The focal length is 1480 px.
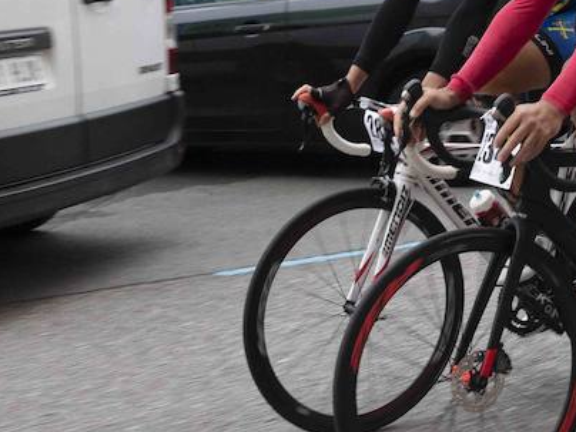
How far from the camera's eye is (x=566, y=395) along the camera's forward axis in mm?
3597

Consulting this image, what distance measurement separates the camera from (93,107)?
6373 millimetres

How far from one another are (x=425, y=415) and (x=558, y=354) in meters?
0.38

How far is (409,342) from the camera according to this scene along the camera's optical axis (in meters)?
3.65

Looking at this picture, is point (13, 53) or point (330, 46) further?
point (330, 46)

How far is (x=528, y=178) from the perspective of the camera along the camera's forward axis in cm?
351

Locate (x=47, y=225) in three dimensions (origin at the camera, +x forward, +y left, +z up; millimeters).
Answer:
(7809, 1248, -50)

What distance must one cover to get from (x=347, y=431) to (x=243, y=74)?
17.8 feet

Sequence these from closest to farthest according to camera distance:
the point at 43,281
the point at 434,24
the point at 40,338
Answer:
the point at 40,338 → the point at 43,281 → the point at 434,24

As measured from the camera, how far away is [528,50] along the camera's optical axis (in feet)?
15.0

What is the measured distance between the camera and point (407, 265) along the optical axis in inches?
133

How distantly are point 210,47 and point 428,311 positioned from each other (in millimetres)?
5339

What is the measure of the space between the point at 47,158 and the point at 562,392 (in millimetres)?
3023

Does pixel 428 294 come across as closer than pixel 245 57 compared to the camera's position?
Yes

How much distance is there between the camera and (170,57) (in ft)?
22.8

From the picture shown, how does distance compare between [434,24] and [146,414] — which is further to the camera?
[434,24]

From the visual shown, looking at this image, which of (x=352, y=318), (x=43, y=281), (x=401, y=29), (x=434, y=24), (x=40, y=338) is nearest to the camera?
(x=352, y=318)

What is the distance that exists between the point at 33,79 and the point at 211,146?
9.48 feet

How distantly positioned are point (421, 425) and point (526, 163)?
0.67 m

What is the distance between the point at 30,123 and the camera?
5.99m

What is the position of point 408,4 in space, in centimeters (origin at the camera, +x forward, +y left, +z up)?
(440, -36, 63)

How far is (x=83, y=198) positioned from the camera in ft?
20.3

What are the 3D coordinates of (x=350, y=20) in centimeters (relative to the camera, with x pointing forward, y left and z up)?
(827, -35, 109)
